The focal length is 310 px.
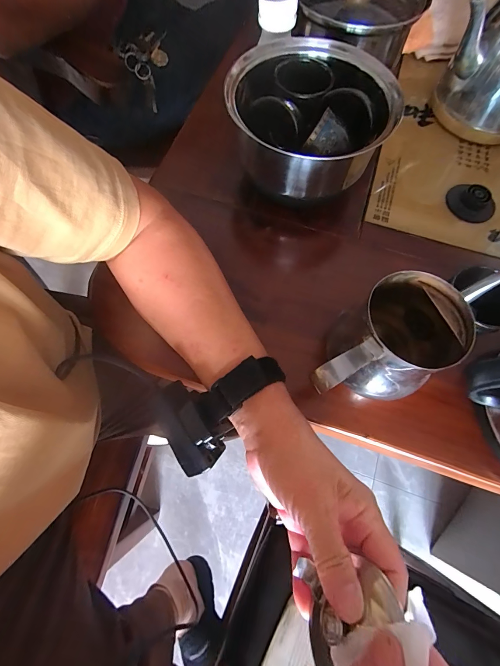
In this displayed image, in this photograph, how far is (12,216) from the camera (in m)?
0.184

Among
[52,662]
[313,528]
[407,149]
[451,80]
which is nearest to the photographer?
[313,528]

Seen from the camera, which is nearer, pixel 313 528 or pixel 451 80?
pixel 313 528

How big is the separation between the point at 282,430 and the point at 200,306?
0.113 meters

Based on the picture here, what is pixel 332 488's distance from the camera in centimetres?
19.8

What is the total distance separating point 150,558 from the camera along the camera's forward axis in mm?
834

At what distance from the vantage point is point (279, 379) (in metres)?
0.238

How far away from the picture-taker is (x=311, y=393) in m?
0.287

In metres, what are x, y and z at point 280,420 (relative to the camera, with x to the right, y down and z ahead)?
(0.021, 0.060, 0.217)

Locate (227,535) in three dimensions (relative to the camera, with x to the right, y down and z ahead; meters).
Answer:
(-0.060, 0.539, 0.856)

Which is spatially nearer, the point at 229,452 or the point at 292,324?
the point at 292,324

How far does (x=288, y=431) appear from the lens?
21.3 centimetres

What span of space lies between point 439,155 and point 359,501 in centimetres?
48.3

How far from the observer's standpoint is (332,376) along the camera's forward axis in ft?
0.710

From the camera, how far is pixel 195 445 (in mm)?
231

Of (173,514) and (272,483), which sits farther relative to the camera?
(173,514)

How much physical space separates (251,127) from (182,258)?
13.4 centimetres

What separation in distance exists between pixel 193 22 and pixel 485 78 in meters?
0.658

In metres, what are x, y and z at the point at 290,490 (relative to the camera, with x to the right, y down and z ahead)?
(0.026, 0.099, 0.199)

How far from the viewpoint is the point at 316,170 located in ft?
0.927

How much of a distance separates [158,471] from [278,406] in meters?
0.804

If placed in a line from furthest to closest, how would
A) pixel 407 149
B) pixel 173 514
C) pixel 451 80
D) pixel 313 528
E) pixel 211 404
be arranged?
pixel 173 514 → pixel 407 149 → pixel 451 80 → pixel 211 404 → pixel 313 528

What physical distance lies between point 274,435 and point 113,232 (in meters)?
0.194
